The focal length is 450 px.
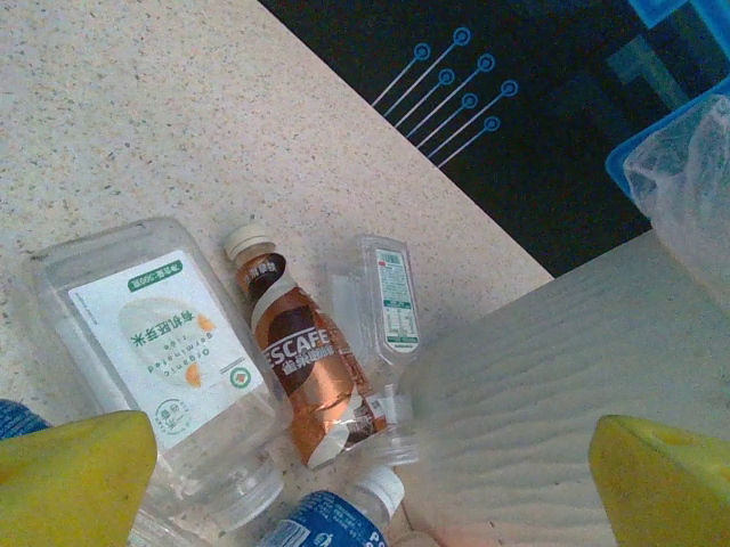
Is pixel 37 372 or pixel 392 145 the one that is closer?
pixel 37 372

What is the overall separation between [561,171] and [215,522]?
48.8cm

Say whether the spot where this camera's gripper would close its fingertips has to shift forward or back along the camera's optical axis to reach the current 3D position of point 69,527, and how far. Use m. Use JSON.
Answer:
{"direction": "back", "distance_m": 0.023}

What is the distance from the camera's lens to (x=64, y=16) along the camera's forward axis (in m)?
0.32

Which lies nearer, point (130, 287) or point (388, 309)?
point (130, 287)

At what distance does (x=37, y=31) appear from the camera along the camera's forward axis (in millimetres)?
301

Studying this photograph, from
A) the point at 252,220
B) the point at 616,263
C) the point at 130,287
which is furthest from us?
the point at 252,220

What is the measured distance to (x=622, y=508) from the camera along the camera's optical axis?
0.269 ft

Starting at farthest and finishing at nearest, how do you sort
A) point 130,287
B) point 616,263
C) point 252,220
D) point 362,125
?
point 362,125 → point 252,220 → point 616,263 → point 130,287

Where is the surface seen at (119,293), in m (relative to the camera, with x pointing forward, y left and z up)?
(0.216, 0.120, -0.010)

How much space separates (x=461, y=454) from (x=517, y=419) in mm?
49

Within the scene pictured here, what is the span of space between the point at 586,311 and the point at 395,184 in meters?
0.28

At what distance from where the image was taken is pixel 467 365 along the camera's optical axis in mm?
315

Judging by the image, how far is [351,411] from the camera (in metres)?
0.26

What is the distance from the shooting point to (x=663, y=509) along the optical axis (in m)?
0.07

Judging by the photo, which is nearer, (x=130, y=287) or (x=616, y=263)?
(x=130, y=287)

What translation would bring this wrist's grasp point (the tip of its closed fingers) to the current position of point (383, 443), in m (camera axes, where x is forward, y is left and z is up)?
(0.203, -0.011, -0.080)

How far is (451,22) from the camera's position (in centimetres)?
43.7

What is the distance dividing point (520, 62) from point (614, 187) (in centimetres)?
18.6

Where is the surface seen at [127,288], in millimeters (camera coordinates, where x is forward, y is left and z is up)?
(219, 118, -8)

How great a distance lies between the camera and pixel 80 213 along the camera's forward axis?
0.886 feet

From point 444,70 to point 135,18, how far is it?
29.5 centimetres

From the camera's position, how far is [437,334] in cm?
42.7

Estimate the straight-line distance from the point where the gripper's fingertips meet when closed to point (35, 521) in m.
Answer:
0.06

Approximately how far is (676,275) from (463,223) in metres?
0.33

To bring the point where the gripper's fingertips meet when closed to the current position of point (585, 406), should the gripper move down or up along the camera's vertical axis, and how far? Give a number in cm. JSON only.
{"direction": "down", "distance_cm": 3.4}

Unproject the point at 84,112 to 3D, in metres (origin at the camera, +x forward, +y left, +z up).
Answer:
(0.299, 0.190, 0.109)
